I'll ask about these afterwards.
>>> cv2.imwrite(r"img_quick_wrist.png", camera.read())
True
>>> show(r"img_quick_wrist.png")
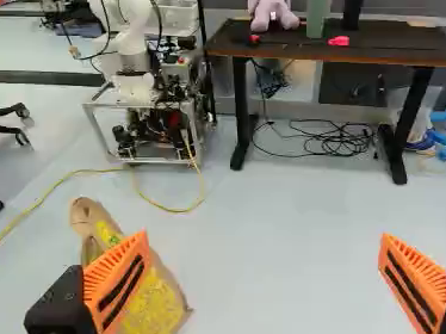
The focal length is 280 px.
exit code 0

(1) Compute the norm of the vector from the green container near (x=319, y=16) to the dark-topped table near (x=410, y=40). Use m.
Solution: 0.42 m.
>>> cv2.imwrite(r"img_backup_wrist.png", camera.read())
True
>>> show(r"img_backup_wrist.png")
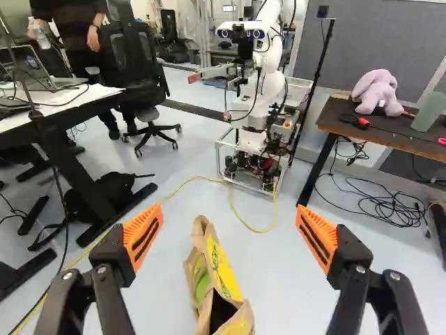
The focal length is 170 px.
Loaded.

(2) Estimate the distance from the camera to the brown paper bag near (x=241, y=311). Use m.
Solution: 0.52 m.
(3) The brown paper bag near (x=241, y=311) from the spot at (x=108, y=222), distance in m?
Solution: 1.01 m.
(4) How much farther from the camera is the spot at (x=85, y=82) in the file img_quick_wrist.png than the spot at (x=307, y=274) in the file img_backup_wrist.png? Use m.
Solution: 1.88 m.
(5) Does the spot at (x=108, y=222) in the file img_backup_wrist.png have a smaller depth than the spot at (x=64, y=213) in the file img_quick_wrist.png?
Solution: Yes.
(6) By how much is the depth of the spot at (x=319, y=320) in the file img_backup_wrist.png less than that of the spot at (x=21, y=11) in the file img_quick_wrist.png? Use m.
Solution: 4.68 m.
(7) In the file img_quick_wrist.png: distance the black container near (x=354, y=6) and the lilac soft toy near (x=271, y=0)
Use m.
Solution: 0.38 m.
